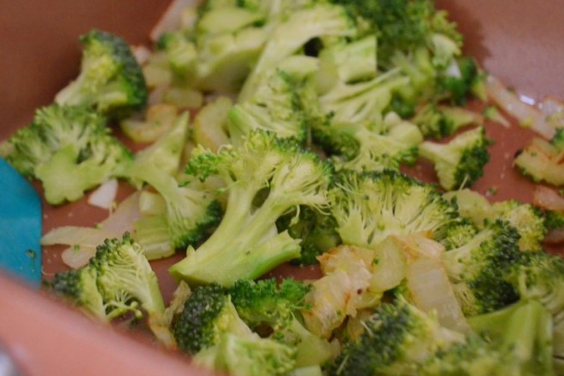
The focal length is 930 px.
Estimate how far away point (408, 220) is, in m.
0.292
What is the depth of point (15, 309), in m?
0.188
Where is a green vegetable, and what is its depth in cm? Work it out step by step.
Position in the image: (254, 208)
Edges: (207, 283), (294, 141)
Apparent size = sqrt((294 - 207)^2 + (283 - 141)^2) = 167 px
True size: about 5.3 cm
Depth = focal length * true size / apparent size = 930 * 5.3 / 167 = 29.5 cm
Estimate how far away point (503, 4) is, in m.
0.357
